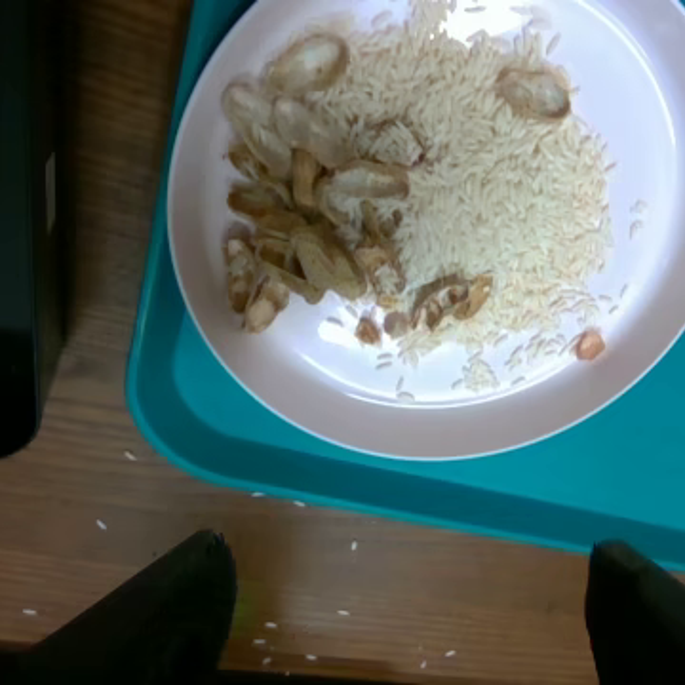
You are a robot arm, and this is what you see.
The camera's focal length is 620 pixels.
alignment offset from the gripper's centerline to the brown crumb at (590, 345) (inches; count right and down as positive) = [2.8, 1.5]
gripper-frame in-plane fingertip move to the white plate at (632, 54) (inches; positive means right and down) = [2.7, -2.7]
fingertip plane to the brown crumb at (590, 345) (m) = 0.152
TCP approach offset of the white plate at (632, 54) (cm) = 14.1
